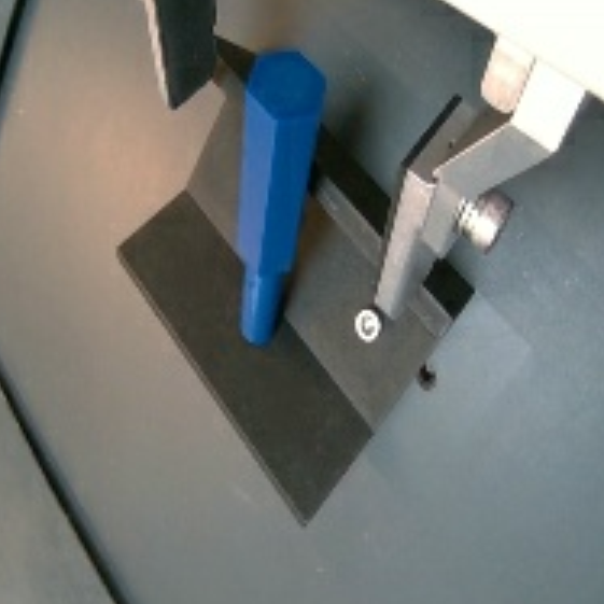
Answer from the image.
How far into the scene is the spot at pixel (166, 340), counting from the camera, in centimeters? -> 25.9 cm, roughly.
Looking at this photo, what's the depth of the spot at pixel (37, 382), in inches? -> It's roughly 12.2 in from the lens.
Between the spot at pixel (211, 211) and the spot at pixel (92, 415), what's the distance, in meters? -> Estimated: 0.130 m.
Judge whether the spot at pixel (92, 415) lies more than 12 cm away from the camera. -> Yes
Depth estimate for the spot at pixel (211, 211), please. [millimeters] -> I'd say 231 mm.
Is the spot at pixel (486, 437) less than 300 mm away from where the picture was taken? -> Yes
